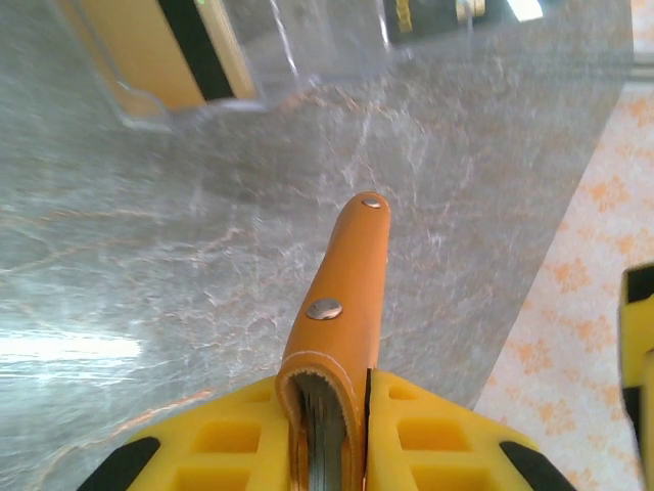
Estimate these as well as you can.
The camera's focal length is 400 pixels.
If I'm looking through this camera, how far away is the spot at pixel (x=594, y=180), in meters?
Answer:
around 0.641 m
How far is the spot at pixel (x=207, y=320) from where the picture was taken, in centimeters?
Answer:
around 21.2 cm
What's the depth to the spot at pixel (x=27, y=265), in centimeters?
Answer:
around 14.6 cm
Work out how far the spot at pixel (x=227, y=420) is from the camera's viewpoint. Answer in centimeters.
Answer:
around 7.0 cm
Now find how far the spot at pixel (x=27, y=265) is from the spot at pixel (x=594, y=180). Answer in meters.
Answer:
around 0.745 m
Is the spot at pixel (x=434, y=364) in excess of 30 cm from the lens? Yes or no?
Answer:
yes
